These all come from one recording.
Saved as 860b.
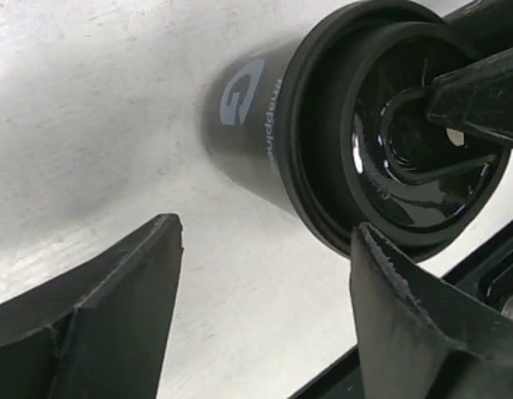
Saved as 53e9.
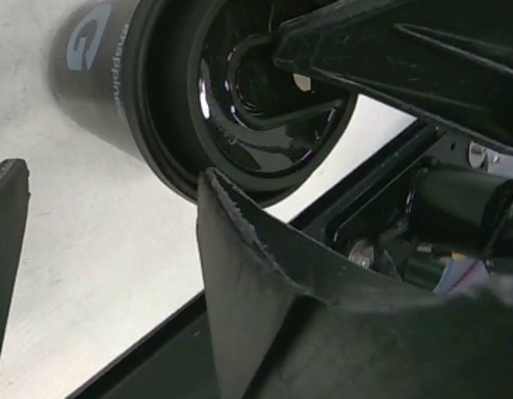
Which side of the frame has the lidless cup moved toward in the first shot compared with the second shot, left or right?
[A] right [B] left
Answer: A
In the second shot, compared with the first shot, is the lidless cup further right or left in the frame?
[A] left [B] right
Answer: A
